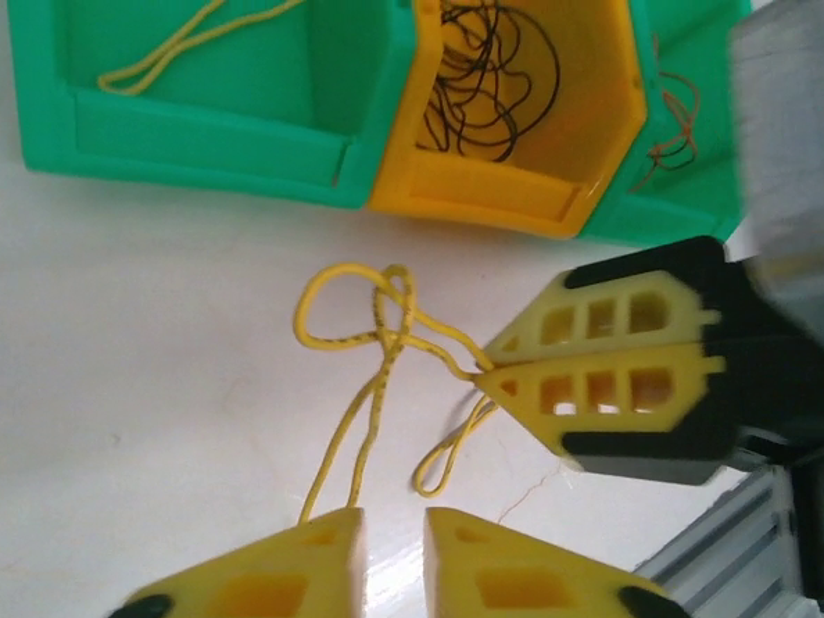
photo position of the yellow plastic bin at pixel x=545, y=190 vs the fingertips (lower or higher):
Higher
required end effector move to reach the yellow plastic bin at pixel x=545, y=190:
Right: 7.3 cm / up: 2.1 cm / forward: 19.2 cm
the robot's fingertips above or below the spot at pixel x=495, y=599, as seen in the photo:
Above
